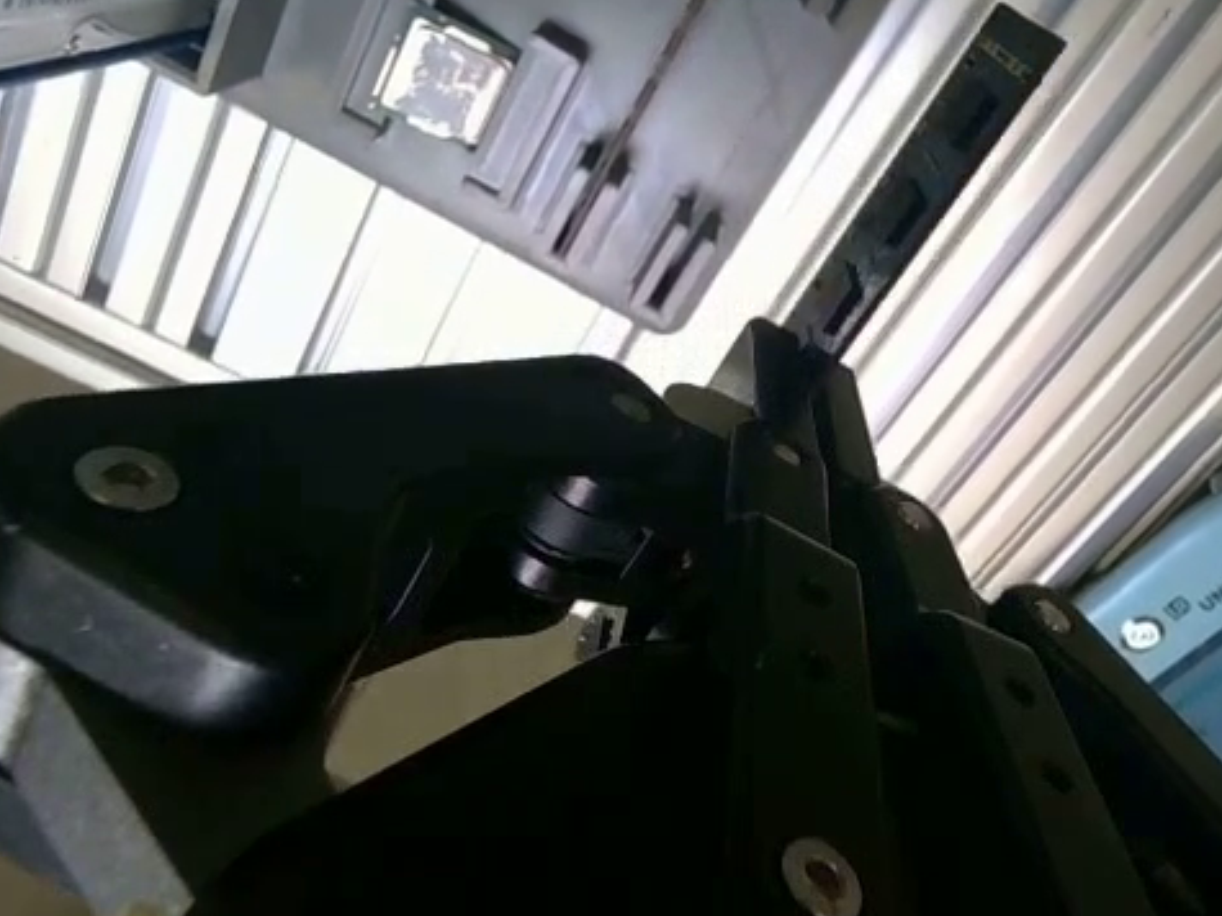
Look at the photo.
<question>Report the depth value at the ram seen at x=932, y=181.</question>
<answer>13.6 cm</answer>
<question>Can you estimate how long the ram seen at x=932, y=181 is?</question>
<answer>5.2 cm</answer>
